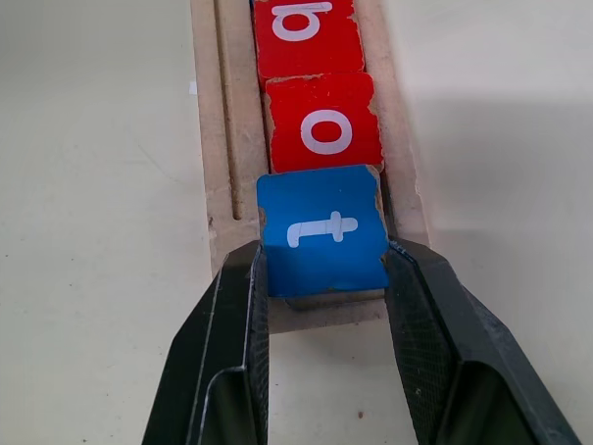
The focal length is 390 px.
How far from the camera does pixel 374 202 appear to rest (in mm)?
95

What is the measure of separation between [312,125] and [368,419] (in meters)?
0.08

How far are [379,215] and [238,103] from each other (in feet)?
0.18

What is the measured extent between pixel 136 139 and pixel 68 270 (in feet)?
0.14

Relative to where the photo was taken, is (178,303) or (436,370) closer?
(436,370)

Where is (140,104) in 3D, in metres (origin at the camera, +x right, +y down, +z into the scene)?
(-0.050, -0.038, 0.122)

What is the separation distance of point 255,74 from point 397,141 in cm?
4.8

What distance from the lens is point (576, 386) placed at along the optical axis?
106 mm

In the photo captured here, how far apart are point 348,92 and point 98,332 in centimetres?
9.9

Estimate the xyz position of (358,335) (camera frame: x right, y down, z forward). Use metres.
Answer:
(0.017, 0.031, 0.107)

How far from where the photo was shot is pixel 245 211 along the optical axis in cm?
11.0

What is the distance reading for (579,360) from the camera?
108 mm

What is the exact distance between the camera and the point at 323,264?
0.301 ft

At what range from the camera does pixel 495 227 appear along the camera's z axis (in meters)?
0.12

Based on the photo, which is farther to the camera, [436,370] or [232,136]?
[232,136]

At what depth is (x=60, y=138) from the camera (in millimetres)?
121

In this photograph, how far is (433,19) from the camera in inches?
5.16

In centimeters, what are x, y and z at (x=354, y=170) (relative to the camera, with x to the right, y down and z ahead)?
(1.4, -1.3, 9.7)

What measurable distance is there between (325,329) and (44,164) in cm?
10.0

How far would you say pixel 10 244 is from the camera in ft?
0.37

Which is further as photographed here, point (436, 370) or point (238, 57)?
point (238, 57)
